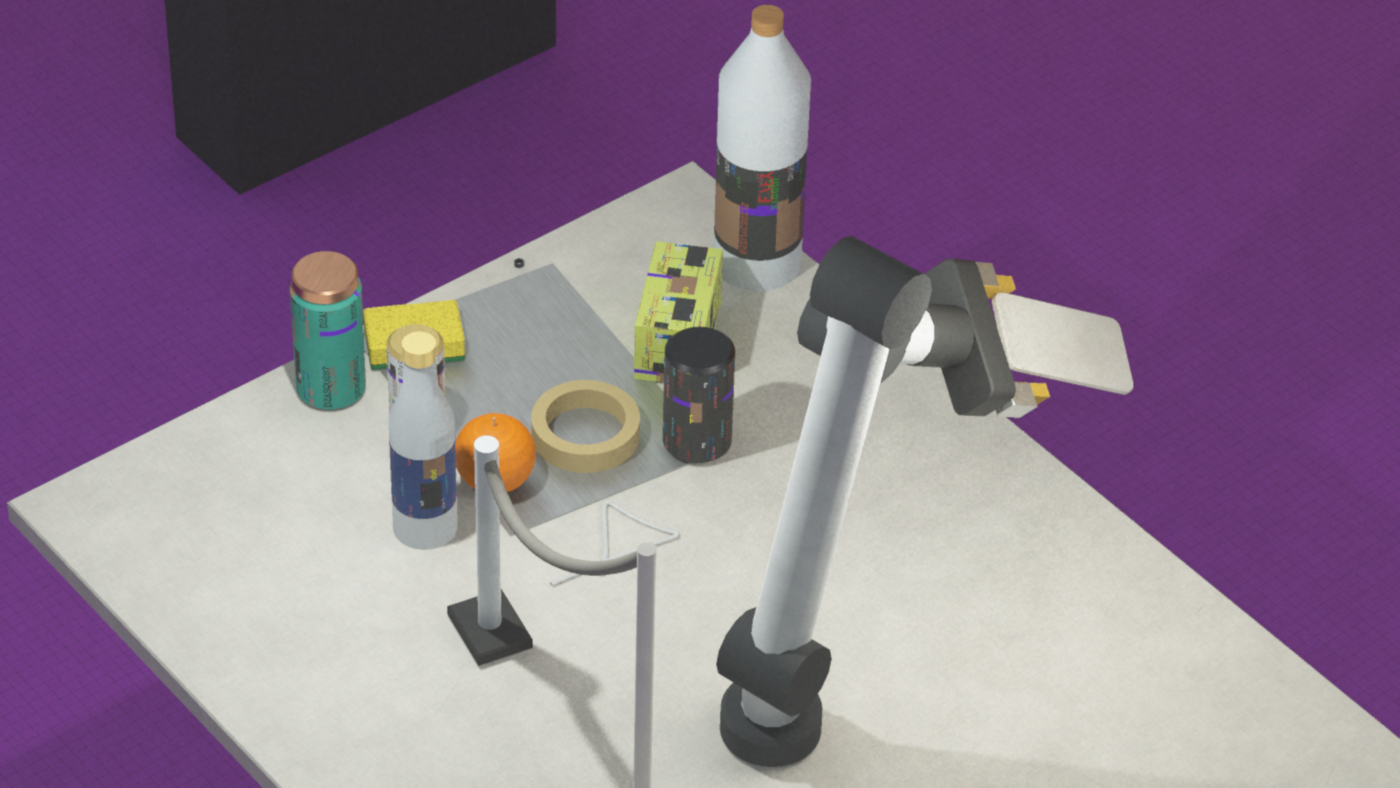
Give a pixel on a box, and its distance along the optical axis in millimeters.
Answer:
[675,301], 3877 millimeters

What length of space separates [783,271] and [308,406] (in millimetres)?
493

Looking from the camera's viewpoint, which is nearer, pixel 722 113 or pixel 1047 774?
pixel 1047 774

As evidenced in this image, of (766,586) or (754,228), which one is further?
(754,228)

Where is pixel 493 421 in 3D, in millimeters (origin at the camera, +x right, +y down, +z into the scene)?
(-191, 25, 3740)

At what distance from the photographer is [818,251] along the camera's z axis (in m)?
5.35

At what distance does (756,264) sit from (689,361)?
26.5cm

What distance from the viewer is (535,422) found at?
381.8 centimetres

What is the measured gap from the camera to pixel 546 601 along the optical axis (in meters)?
3.68

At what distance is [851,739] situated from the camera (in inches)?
140.54

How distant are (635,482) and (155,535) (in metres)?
0.45

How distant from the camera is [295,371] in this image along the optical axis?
385.4 centimetres

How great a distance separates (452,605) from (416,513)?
9.8 centimetres

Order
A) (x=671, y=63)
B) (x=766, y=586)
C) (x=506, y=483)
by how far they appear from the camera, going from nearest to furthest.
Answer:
1. (x=766, y=586)
2. (x=506, y=483)
3. (x=671, y=63)

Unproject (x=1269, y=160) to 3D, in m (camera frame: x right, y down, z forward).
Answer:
(0.776, -0.318, 5.509)

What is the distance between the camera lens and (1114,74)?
5638 mm

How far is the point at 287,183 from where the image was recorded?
542.7 centimetres

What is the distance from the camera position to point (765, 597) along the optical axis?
3466mm
